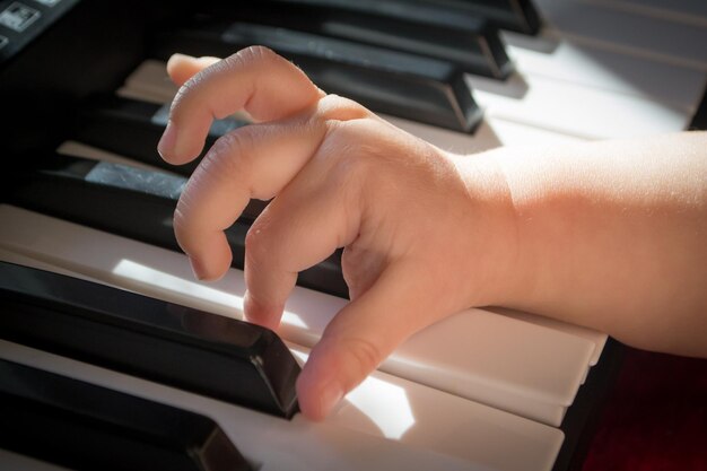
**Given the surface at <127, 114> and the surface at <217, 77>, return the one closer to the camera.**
the surface at <217, 77>

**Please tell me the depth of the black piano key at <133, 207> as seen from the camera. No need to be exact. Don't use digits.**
twelve inches

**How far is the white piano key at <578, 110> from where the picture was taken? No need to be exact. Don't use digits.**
thirteen inches

